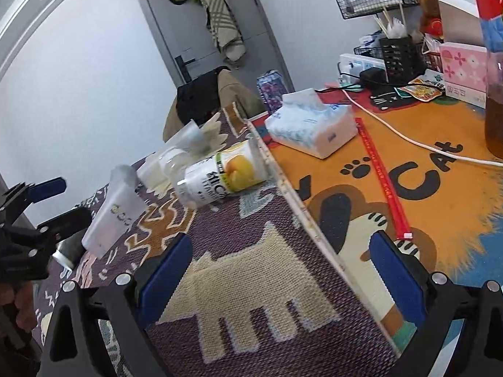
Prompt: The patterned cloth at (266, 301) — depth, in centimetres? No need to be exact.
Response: about 17 cm

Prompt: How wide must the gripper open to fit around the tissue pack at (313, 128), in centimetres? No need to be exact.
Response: about 9 cm

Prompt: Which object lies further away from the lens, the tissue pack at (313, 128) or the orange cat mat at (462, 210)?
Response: the tissue pack

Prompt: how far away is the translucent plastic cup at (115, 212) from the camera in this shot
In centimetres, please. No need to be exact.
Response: about 32 cm

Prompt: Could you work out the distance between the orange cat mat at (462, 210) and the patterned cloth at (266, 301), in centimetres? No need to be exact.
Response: about 21 cm

